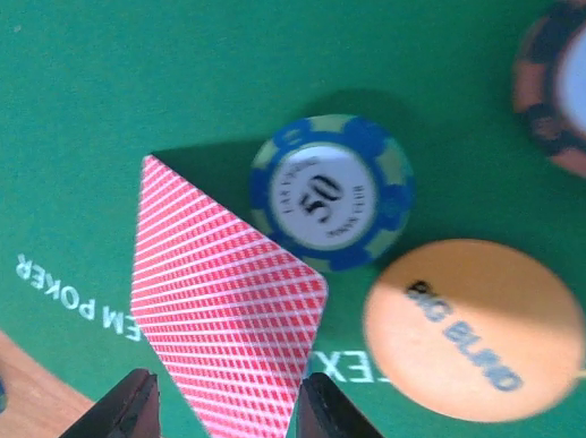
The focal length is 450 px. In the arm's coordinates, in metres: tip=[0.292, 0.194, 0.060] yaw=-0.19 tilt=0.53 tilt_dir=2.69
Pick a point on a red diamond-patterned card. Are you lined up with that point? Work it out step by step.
Red diamond-patterned card: at (228, 307)
Where the gripper would land: (277, 345)
Error right in the image ≈ -0.018 m
Error up in the image ≈ 0.004 m
Image right, in the arm's axes = (cos(yaw), sin(yaw)) = (cos(-0.19), sin(-0.19)) = (0.982, -0.189)
Image up, in the arm's axes = (-sin(yaw), cos(yaw)) = (0.189, 0.982)
Move = error right × image right + error up × image up = -0.018 × (0.982, -0.189) + 0.004 × (0.189, 0.982) = (-0.017, 0.007) m
Target = tip + move = (0.292, 0.194) + (-0.017, 0.007) = (0.275, 0.201) m
Distance to move = √((-0.017)² + 0.007²) = 0.018 m
Lined up (within 0.02 m)? 0.018 < 0.02, so yes
